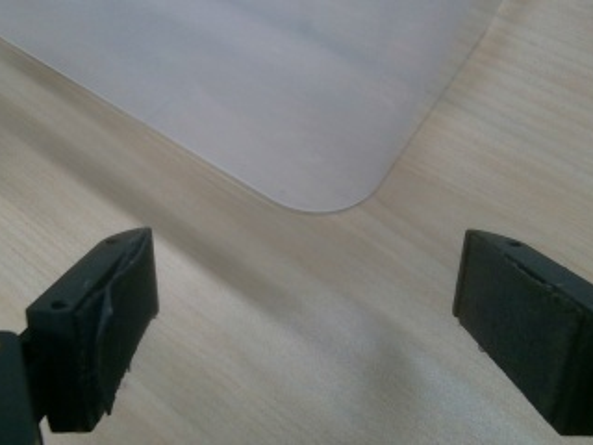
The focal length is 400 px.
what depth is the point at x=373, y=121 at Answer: 171 millimetres
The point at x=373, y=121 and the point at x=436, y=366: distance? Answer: 98 millimetres
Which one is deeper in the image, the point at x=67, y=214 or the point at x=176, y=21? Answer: the point at x=176, y=21
